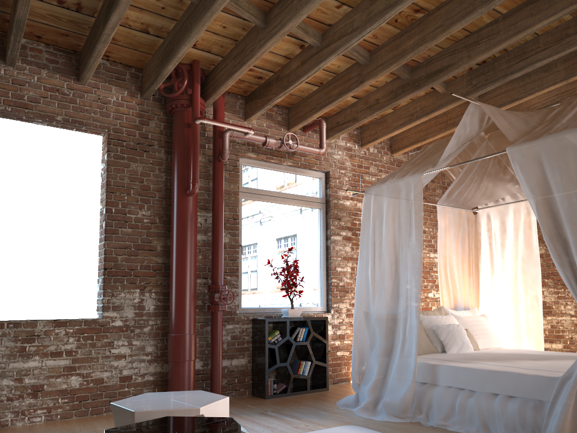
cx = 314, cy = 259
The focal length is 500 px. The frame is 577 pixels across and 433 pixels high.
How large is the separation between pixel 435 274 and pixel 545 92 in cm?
299

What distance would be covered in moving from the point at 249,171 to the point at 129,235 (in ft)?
5.30

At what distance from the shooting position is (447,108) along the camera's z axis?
560 cm

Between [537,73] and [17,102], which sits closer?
[17,102]

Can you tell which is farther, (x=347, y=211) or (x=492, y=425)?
(x=347, y=211)

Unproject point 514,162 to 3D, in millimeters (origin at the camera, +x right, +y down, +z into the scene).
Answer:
(1462, -708, 3613)

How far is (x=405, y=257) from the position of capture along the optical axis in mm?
4428

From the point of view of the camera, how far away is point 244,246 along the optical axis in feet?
18.6

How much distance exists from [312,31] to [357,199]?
258 cm

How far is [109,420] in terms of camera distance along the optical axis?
4333 mm

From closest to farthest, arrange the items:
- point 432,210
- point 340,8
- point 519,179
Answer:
point 519,179 < point 340,8 < point 432,210

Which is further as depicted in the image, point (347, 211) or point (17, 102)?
point (347, 211)

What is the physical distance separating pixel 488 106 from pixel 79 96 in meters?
3.69

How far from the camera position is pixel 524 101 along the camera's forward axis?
551 cm

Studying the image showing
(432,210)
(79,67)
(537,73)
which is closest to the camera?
(79,67)

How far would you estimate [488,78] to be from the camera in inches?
202

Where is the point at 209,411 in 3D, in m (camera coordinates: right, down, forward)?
(-0.52, 0.77, 2.52)

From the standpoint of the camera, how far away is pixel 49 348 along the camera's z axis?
435cm

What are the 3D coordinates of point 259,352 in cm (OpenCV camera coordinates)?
(-58, 101, 537)

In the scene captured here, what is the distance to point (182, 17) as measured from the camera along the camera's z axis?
416 centimetres

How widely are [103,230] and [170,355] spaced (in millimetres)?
1353

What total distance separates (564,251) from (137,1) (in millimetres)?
3770

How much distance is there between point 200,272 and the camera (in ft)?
17.2
